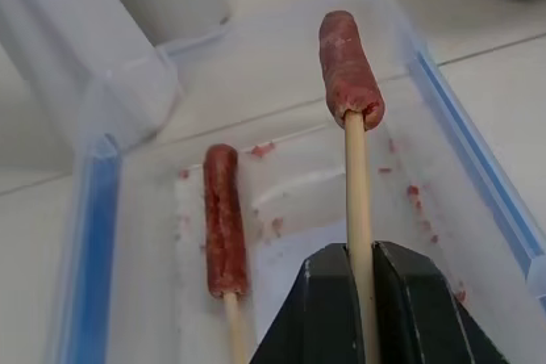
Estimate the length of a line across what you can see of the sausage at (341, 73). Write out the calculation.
Physical span ≈ 1.3 cm
Edge pixels: (324, 80), (368, 64)
Apparent span = √((368 - 324)² + (80 - 64)²) = 47 px
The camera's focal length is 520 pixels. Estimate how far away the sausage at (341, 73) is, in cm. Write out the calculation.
Distance from the camera = focal length · physical span / apparent span = 520 · 1.3 / 47 = 14.4 cm
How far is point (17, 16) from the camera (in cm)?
26.0
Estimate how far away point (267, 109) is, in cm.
29.7
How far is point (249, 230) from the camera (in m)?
0.24
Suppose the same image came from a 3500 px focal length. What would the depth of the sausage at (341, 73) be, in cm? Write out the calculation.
Distance from the camera = focal length · physical span / apparent span = 3500 · 1.3 / 47 = 96.8 cm
